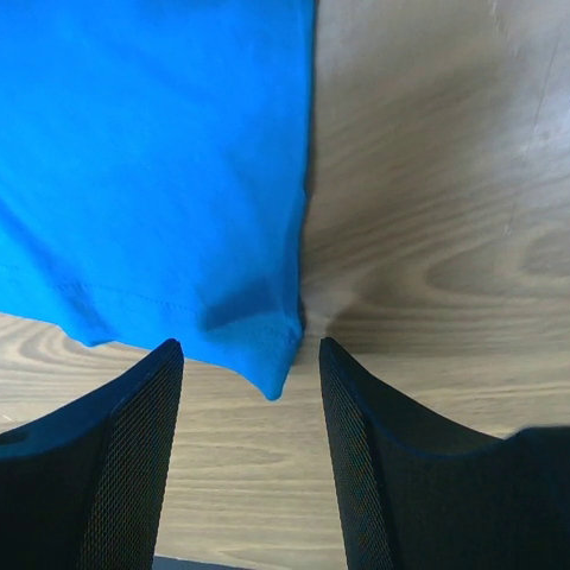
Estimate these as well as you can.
Estimate the left/right move needed to align the gripper with the blue cloth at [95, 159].
Left by 4.3 centimetres.
how far is the blue cloth in front of gripper along the direction its pointing
3.2 centimetres.
